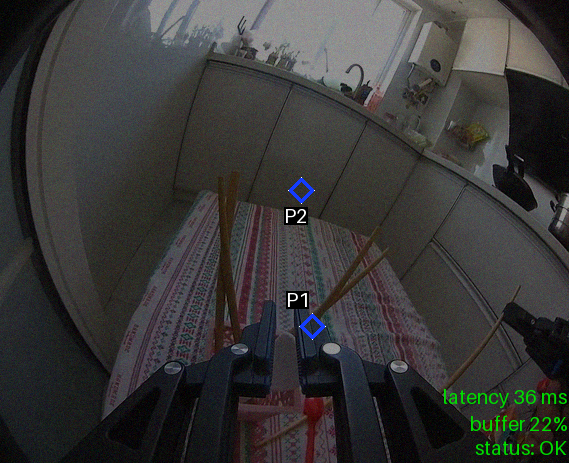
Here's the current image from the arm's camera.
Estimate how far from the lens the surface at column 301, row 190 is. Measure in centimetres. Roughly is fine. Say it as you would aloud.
One hundred nine centimetres

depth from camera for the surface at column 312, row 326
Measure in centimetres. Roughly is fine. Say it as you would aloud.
Ten centimetres

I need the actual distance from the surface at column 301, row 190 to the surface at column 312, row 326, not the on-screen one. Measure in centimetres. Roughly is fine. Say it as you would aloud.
One hundred five centimetres

